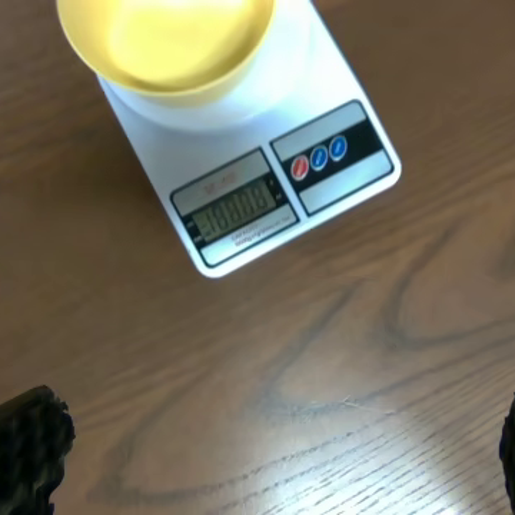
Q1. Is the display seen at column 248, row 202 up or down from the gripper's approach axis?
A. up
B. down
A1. B

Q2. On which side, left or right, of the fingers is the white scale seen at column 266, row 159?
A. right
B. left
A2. B

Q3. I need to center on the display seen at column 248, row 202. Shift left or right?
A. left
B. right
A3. A

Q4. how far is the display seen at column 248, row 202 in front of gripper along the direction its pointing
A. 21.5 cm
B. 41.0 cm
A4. A

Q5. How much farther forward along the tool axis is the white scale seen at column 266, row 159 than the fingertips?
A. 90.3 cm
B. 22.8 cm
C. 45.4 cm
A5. B

